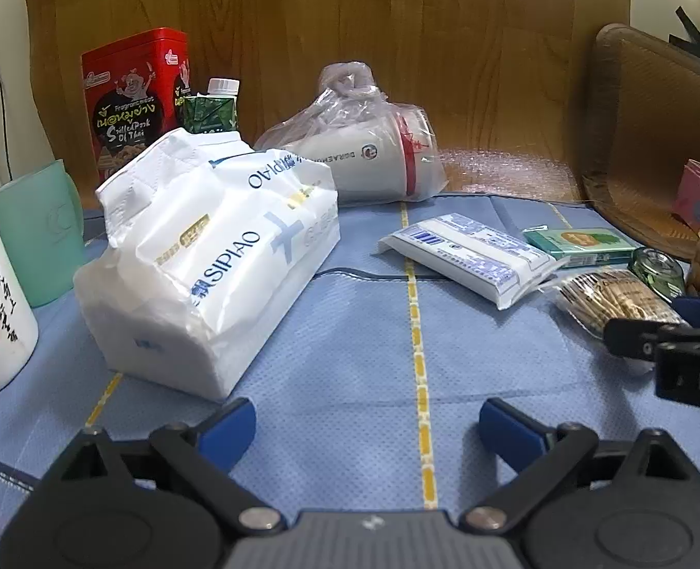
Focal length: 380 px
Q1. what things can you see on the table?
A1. there's a big white sipiao pack, a red tin, a green cup, a white item in a clear plastic bag, a smaller white and blue packet, a green box and a bundle of thin sticks in clear wrap, among other things.

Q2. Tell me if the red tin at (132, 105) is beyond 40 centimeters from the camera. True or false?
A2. False.

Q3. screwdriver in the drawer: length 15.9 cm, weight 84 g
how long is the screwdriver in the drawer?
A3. the screwdriver is 15.9 cm long.

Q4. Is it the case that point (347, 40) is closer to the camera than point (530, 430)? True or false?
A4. False.

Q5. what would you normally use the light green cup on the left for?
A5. it's normally used for holding drinks.

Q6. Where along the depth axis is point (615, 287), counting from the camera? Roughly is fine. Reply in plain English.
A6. From the look of it, point (615, 287) is 18 centimeters from the camera.

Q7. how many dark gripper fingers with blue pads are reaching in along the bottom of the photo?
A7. there are two gripper fingers with blue pads.

